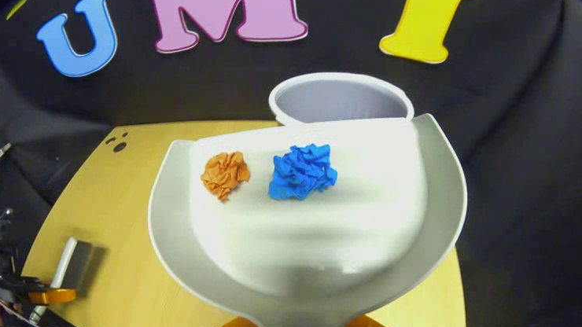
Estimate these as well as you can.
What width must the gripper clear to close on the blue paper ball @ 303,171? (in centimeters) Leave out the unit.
4.3

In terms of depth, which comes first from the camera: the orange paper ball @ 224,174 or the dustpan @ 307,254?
dustpan

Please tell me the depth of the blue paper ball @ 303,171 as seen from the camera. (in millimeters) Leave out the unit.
168

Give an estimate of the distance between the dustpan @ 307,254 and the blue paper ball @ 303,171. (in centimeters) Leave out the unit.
6.2

